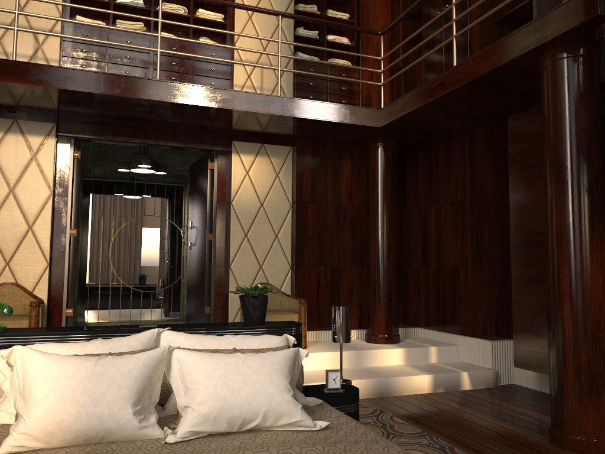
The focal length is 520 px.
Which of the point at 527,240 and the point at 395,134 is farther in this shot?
the point at 395,134

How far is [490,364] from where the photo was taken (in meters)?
4.38

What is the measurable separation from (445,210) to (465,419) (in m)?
2.18

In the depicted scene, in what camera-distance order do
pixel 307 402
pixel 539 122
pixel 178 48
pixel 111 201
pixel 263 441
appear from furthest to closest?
pixel 111 201 → pixel 178 48 → pixel 539 122 → pixel 307 402 → pixel 263 441

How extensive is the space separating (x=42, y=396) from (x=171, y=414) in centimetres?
54

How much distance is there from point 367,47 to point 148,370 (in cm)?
465

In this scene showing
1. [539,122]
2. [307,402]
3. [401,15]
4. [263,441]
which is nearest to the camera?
[263,441]

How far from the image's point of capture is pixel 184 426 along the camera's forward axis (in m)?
1.68

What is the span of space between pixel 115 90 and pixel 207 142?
121 cm

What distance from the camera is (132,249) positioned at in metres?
6.33

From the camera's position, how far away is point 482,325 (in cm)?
446

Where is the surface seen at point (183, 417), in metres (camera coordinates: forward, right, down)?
(1.73, -0.39, 0.63)

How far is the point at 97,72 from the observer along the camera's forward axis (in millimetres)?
3803

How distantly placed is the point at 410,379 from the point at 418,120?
210 cm

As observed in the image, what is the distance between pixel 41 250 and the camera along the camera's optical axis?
4.27m

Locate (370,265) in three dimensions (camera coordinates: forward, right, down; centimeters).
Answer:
(491, 63, 36)

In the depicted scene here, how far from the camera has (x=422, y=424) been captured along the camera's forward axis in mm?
3234

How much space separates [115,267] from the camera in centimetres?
625

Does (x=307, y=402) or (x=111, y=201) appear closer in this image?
(x=307, y=402)

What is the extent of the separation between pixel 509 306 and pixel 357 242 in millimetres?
1508

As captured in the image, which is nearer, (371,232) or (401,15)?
(401,15)

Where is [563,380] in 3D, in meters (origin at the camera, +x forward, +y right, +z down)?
(2.81, 1.40, 0.82)

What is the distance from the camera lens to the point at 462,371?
423 cm
